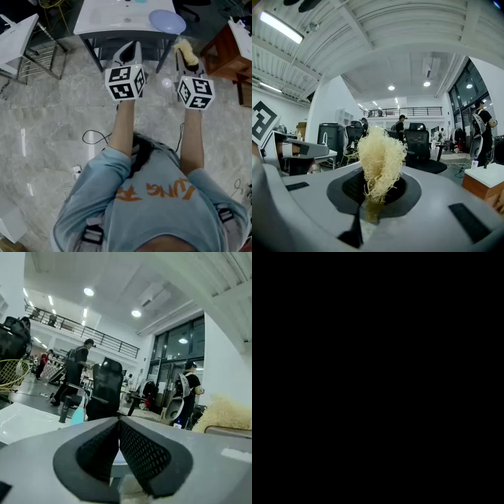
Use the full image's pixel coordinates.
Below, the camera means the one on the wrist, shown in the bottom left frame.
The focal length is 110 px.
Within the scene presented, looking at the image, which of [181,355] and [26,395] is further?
[181,355]

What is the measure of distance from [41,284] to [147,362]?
23.851 feet

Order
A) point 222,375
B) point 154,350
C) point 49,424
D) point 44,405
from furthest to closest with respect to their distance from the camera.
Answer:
point 154,350 → point 222,375 → point 44,405 → point 49,424

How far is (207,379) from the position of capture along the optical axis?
122.72 inches

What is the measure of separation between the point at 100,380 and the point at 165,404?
379.3 cm

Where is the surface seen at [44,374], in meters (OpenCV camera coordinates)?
(-3.423, -0.060, 4.182)

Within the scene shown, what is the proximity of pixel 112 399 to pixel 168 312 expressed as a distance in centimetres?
525.4

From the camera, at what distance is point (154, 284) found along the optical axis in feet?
12.232

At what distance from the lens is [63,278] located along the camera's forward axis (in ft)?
13.294

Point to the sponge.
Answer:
(228, 415)

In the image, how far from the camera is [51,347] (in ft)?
16.165

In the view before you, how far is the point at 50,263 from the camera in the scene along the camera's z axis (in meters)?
3.122

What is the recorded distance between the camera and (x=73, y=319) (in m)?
5.452

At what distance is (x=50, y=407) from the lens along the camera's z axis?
81.00 inches

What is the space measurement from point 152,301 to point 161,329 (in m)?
1.486

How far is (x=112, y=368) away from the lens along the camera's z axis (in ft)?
5.186

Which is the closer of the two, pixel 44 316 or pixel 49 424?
pixel 49 424

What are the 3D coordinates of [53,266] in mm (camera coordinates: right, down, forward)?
(-3539, -5321, 3297)
